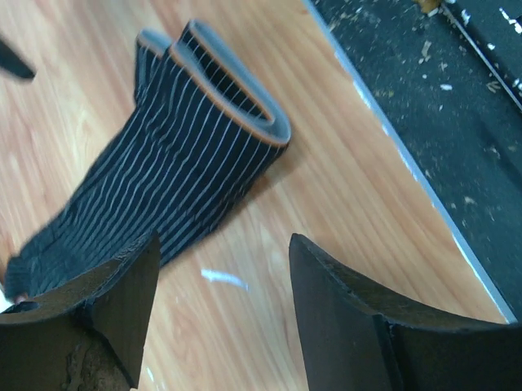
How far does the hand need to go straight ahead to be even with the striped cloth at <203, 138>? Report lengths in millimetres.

42 millimetres

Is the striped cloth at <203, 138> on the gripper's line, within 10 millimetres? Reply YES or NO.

NO

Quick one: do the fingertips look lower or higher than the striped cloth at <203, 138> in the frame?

lower

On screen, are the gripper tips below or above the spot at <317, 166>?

below

